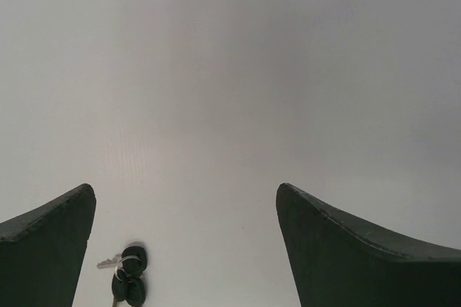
the key at 119,283 side-to-side offset - left 2.1 inches
camera depth of the key at 119,283 - 9.9 inches
